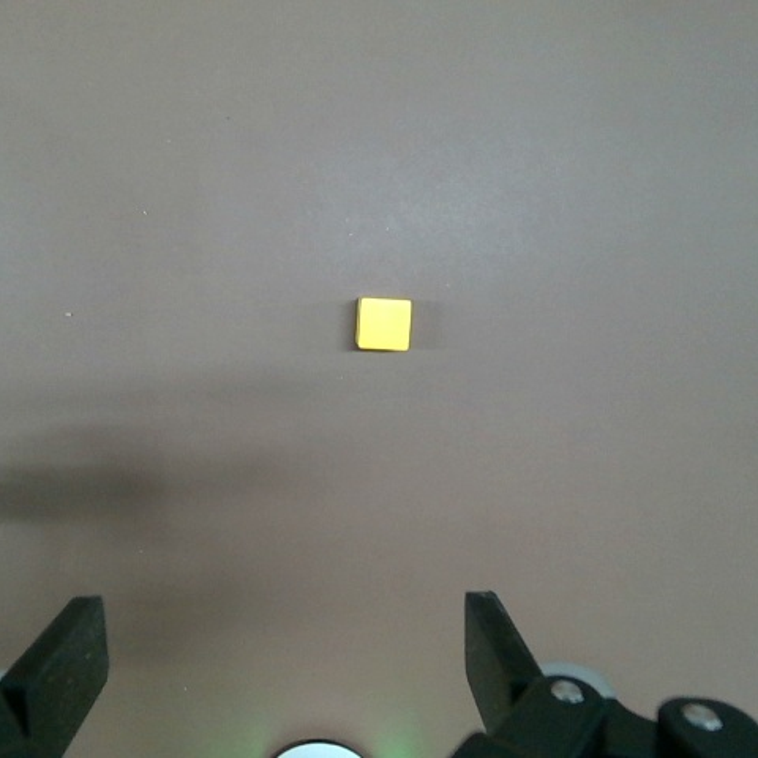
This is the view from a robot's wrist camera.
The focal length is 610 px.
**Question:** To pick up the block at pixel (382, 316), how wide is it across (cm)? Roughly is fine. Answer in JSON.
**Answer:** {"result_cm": 5}

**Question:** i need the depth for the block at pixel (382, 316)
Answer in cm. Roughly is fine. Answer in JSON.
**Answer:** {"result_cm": 62}

